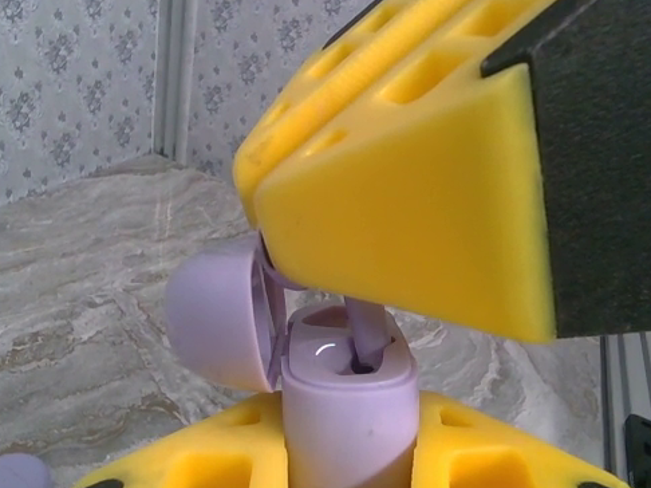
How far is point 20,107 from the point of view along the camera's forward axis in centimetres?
64.3

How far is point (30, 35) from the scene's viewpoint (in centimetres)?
61.8

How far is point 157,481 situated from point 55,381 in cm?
42.2

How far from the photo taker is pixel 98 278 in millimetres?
558

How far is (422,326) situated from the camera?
594 millimetres

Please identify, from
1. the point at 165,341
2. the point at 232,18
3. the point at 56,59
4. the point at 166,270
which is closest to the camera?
the point at 165,341

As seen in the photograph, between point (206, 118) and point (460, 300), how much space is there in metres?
0.860

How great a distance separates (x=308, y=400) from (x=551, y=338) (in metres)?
0.034

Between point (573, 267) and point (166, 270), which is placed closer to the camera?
point (573, 267)

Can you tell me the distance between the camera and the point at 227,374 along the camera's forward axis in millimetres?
81

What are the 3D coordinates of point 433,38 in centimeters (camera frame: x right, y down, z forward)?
(1.5, -2.9, 7.2)

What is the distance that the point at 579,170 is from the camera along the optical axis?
5.7 centimetres

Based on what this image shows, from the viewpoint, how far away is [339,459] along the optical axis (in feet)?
0.245

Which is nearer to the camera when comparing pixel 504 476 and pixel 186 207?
pixel 504 476

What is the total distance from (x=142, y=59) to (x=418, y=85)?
825 millimetres

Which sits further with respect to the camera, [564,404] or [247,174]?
[564,404]

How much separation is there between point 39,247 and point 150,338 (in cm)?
19.3

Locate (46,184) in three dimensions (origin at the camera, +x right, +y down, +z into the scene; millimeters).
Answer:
(-380, -81, 720)

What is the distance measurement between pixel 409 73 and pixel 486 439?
2.11 inches

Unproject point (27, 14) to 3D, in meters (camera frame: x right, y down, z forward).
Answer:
(-0.345, -0.266, 0.605)

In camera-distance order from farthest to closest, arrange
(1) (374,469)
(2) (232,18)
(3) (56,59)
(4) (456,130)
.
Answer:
(2) (232,18) > (3) (56,59) > (1) (374,469) > (4) (456,130)

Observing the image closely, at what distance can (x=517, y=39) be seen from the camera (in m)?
0.055

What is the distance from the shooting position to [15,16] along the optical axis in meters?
0.593
